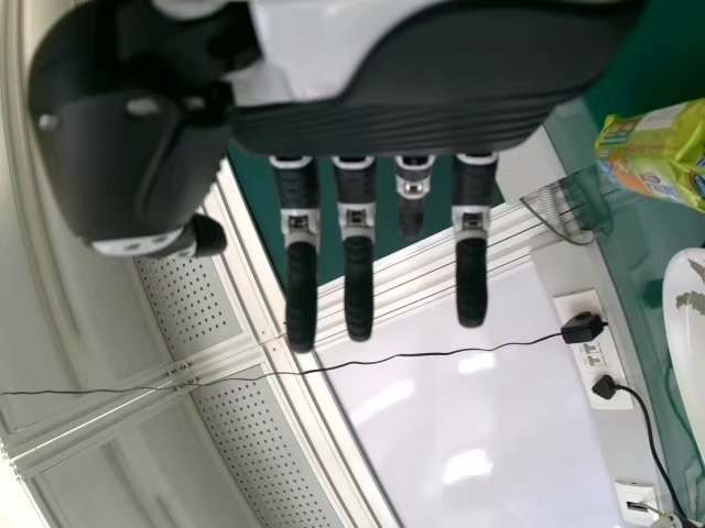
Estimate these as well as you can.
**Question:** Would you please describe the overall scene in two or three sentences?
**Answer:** A black robotic hand with pale metallic joints hangs across the top of a tilted indoor view. Behind it are white framed panels, some perforated, and a glossy white surface with reflections. On the right are wall sockets with black plugs and cables, a yellow-green packet and part of a white dish on a greenish surface.

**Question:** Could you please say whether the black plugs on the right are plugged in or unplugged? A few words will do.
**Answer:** They are plugged in.

**Question:** How far is pixel column 678, row 494 from me, looking through this camera?
**Answer:** Roughly 0.520 m.

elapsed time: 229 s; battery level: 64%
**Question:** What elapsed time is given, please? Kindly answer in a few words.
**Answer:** 229 s

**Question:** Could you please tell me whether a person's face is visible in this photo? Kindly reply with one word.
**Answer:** No

